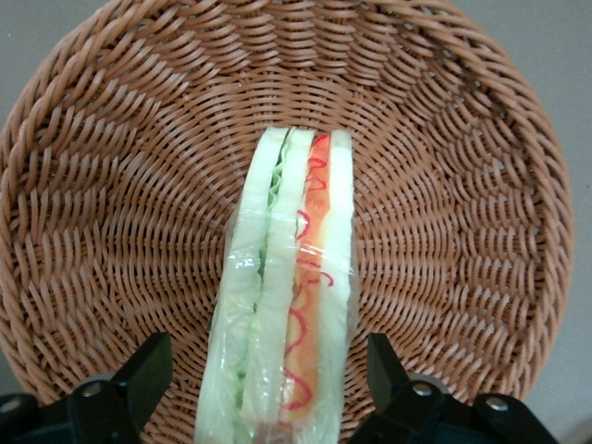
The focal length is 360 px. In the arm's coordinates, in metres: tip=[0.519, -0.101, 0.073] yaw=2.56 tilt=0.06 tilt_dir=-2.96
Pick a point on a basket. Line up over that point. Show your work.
Basket: pixel (132, 131)
Spot straight below the gripper: (271, 341)
Error right in the image ≈ -0.078 m
Error up in the image ≈ 0.101 m
Image right, in the arm's axes = (cos(yaw), sin(yaw)) = (cos(2.56), sin(2.56)) = (-0.836, 0.549)
Image up, in the arm's axes = (-sin(yaw), cos(yaw)) = (-0.549, -0.836)
Move = error right × image right + error up × image up = -0.078 × (-0.836, 0.549) + 0.101 × (-0.549, -0.836) = (0.010, -0.127) m
Goal = tip + move = (0.519, -0.101) + (0.010, -0.127) = (0.529, -0.228) m
Length of the move = √(0.010² + (-0.127)²) = 0.127 m
Already lined up (within 0.02 m)? 0.127 ≥ 0.02, so no
